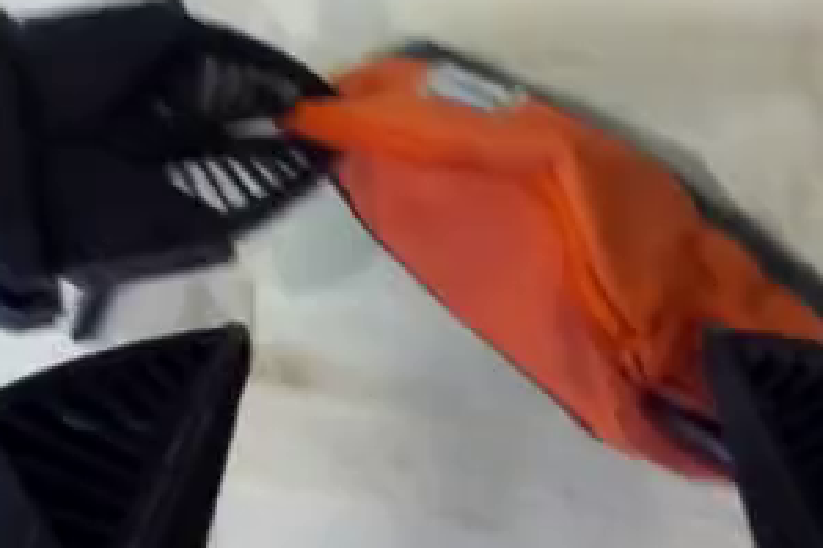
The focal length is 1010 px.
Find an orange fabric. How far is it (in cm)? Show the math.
Pixel: (532, 216)
Opposite edges: (475, 327), (628, 147)
Size in pixels = √((628 − 475)² + (327 − 147)²) = 236 px
Physical size ≈ 7.8 cm
Depth = focal length × physical size ÷ size in pixels = 1010 × 7.8 ÷ 236 = 33.4 cm
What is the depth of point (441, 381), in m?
0.422
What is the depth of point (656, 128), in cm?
38.0
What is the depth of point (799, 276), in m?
0.354
